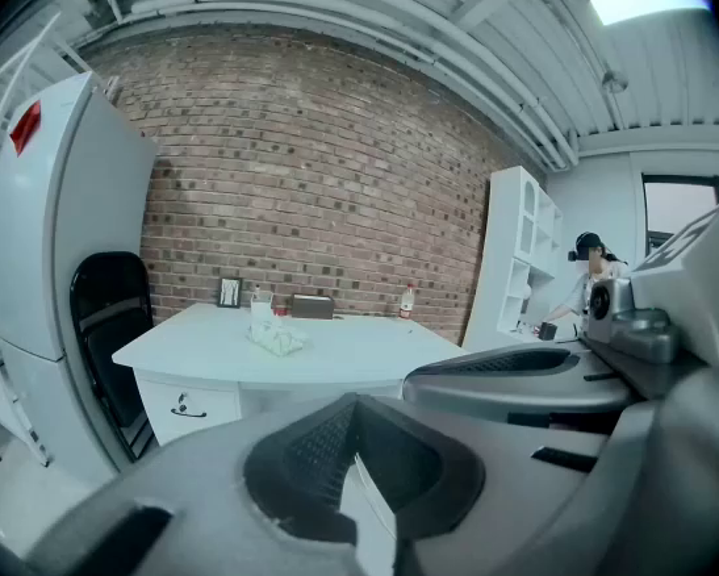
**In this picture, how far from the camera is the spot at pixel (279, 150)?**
about 85.0 cm

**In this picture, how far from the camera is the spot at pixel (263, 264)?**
about 92.1 cm

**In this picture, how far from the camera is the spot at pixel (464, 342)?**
about 138.0 cm

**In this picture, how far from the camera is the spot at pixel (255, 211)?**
about 86.6 cm

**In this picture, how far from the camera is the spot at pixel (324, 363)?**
about 54.0 cm

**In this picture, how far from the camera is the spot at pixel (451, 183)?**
about 122.4 cm

